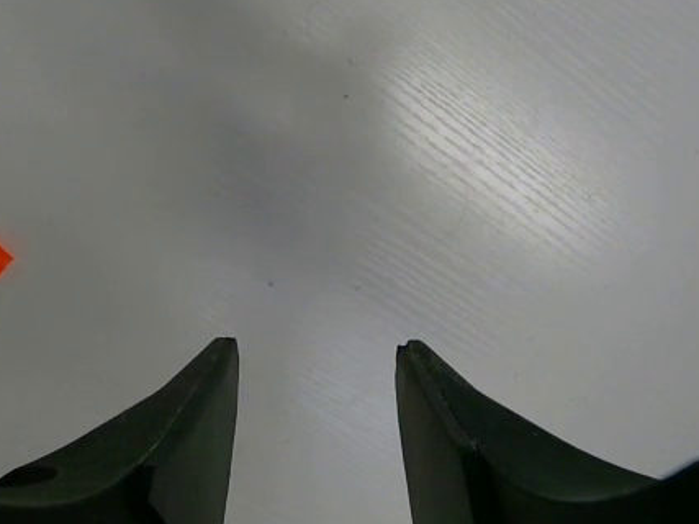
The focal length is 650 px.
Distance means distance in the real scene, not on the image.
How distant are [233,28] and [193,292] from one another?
12.3cm

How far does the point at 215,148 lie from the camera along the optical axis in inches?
11.39

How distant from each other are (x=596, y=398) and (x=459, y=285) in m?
0.09

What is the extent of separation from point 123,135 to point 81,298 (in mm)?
84

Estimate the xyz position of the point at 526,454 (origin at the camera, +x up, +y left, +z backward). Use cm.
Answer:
(-2.5, -2.3, -8.3)

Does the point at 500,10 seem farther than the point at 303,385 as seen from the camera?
No

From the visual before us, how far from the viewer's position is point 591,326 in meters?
0.31

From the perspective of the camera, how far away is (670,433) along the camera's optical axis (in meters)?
0.33

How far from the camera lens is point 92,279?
307mm

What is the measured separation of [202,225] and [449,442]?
0.748 feet

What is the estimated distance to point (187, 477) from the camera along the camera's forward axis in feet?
0.31

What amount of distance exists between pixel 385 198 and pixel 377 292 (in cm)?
4.5

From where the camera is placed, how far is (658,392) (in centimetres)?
32.3

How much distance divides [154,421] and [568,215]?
0.24m

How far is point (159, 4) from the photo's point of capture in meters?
0.27

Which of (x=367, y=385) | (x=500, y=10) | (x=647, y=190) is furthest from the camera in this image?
(x=367, y=385)

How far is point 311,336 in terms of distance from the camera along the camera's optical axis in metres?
0.32

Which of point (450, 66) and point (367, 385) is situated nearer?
point (450, 66)

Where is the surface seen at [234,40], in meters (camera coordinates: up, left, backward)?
(0.096, 0.050, -0.276)

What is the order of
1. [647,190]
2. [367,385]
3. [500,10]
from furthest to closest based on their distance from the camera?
[367,385] > [647,190] > [500,10]

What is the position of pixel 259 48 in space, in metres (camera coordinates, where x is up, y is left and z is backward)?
(0.092, 0.039, -0.277)

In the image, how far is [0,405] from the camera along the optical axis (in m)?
0.33

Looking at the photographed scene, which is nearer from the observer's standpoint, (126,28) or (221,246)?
(126,28)
